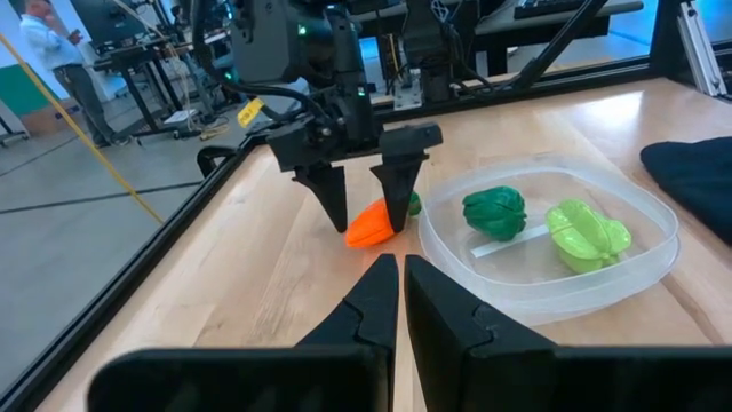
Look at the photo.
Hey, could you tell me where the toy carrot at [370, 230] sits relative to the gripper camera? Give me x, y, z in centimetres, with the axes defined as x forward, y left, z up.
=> (37.3, -0.1, -2.1)
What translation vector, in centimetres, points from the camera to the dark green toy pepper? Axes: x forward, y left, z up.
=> (32.7, -11.1, -0.3)
